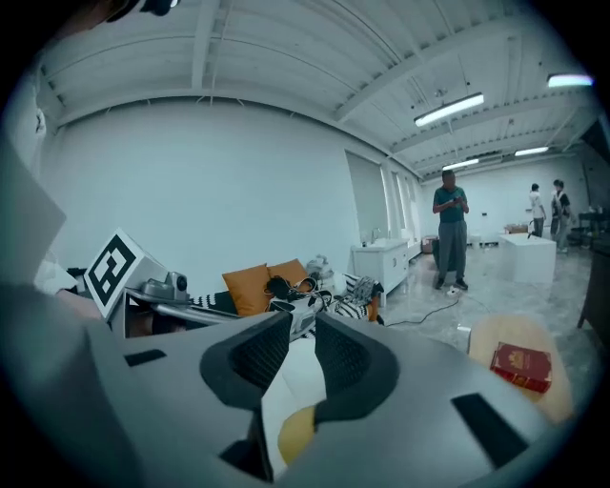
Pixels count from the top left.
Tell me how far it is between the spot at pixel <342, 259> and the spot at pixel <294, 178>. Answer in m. About 1.197 meters apart.
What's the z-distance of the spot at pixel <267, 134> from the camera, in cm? About 142.9 centimeters from the camera.
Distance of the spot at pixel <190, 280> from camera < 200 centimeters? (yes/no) Yes
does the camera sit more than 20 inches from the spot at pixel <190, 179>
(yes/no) Yes
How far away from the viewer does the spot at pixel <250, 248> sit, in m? It's 1.286 meters away.
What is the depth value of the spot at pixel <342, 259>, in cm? Roughly 189.8 centimeters.
